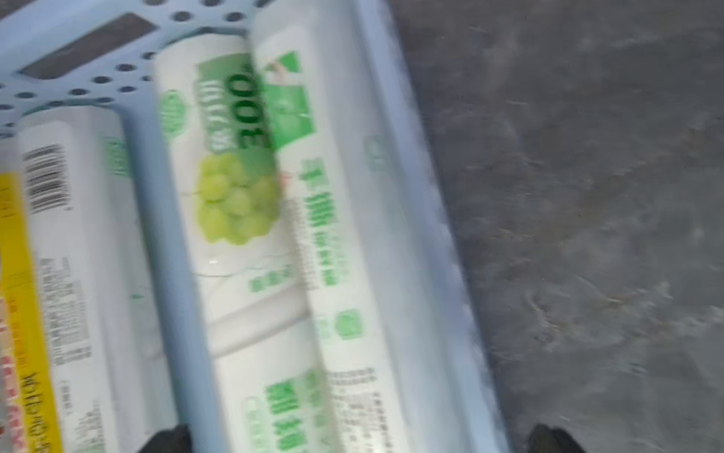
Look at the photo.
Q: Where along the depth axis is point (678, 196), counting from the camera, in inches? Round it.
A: roughly 7 in
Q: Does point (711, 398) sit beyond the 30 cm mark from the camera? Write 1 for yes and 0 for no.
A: 0
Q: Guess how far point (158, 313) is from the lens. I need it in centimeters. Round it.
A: roughly 26 cm
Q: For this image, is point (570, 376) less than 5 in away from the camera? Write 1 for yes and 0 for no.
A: 0
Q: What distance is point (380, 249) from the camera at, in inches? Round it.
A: roughly 7 in
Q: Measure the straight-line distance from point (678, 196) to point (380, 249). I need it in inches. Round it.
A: roughly 5 in
